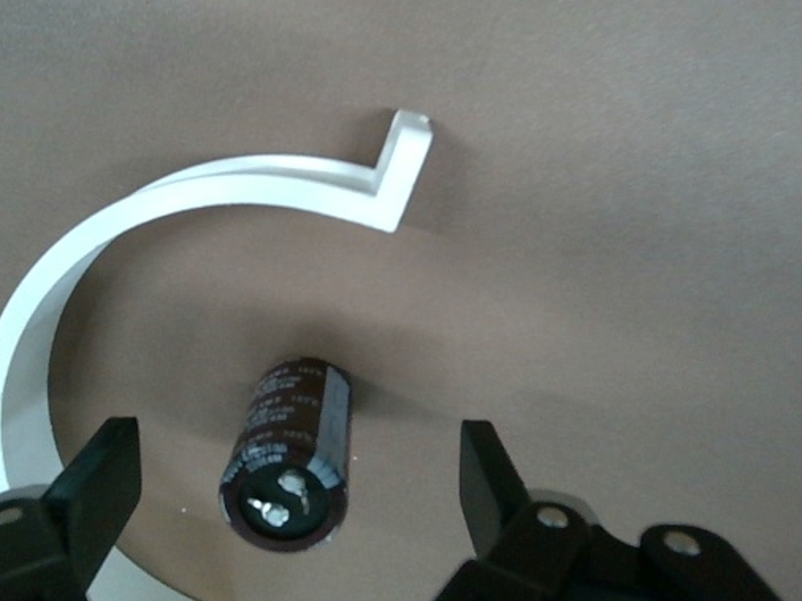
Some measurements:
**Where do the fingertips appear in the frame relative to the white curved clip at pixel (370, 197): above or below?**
Below.

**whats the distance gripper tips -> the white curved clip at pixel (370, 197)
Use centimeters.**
7.5 centimeters.

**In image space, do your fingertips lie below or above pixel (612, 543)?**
Above.

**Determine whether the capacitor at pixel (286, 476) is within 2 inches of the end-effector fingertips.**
Yes.

